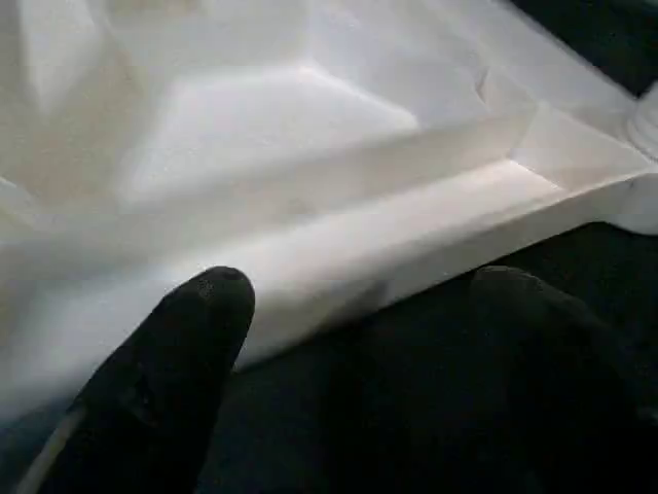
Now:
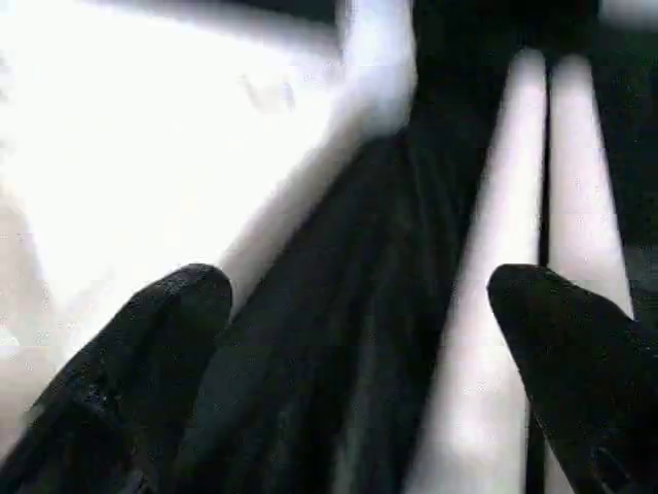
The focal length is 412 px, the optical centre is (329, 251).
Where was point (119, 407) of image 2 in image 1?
on the gripper
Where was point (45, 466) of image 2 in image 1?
on the gripper
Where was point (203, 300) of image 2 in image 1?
on the gripper
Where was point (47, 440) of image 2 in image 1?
on the gripper
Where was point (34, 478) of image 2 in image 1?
on the gripper
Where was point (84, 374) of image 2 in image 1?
on the gripper
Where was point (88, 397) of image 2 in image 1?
on the gripper
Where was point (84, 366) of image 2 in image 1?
on the gripper
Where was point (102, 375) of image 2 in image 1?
on the gripper
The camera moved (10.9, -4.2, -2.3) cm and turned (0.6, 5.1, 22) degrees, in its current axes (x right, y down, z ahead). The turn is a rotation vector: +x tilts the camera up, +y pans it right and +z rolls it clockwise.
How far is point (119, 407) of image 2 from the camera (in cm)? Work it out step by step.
Match in image 1: it moves with the camera, so can't triangulate
Estimated depth ≈ 6.2 cm
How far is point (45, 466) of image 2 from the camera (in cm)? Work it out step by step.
Match in image 1: it moves with the camera, so can't triangulate
Estimated depth ≈ 5.2 cm
